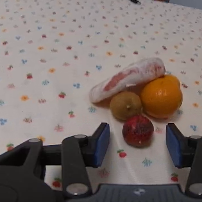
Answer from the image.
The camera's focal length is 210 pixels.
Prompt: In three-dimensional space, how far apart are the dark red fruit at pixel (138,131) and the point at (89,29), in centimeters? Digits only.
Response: 20.5

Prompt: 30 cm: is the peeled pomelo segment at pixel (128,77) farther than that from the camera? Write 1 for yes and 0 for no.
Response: 0

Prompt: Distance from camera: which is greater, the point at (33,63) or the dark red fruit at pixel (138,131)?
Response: point at (33,63)

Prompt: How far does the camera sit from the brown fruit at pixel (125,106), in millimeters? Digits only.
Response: 174

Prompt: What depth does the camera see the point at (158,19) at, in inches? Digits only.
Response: 15.1

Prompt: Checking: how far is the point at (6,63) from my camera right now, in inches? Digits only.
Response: 8.8

